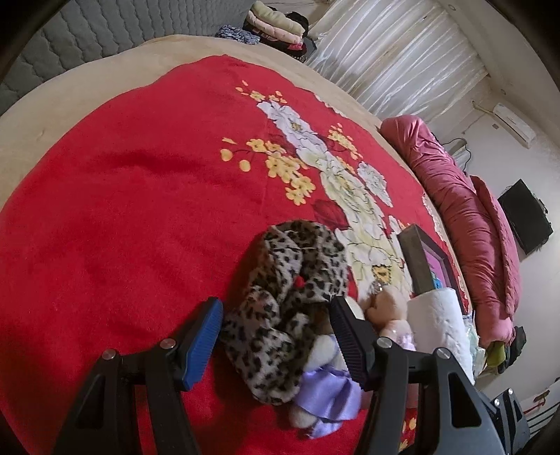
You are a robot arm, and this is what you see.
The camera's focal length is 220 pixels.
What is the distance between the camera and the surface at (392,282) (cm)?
About 24.5 cm from the camera.
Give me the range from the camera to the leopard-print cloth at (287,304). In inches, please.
Maybe 4.5 in.
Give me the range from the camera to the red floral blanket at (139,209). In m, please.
Looks like 0.119 m.
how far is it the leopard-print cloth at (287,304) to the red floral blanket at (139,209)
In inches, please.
Best guess: 4.4 in.
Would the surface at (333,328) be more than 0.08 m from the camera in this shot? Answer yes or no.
Yes
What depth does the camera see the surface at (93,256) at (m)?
Roughly 0.088 m.
